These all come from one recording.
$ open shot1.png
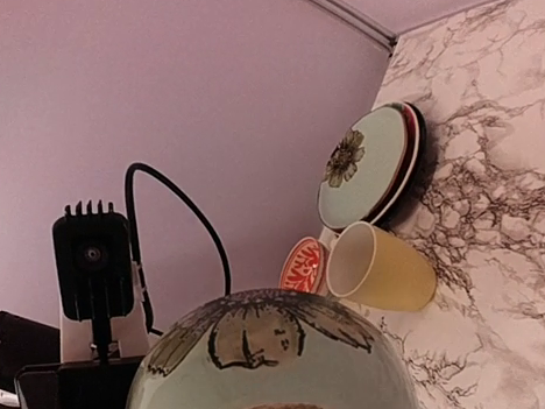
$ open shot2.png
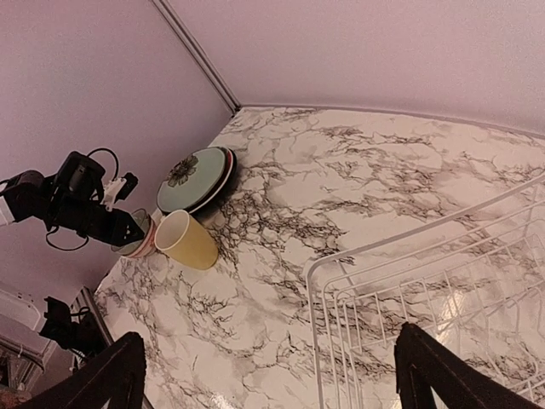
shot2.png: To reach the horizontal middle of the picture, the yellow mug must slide right.
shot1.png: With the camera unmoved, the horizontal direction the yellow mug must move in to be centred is left.
